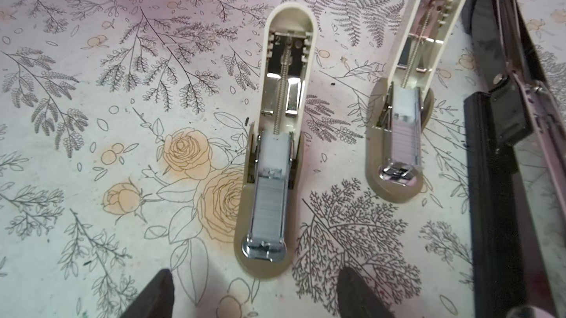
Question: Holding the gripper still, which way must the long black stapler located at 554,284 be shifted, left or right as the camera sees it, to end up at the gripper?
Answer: left

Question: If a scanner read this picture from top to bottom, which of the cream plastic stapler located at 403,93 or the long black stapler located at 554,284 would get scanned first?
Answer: the cream plastic stapler

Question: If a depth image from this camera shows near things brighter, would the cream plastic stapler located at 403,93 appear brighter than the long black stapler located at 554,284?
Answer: no

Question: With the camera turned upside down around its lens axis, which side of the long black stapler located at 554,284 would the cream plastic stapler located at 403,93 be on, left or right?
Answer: right

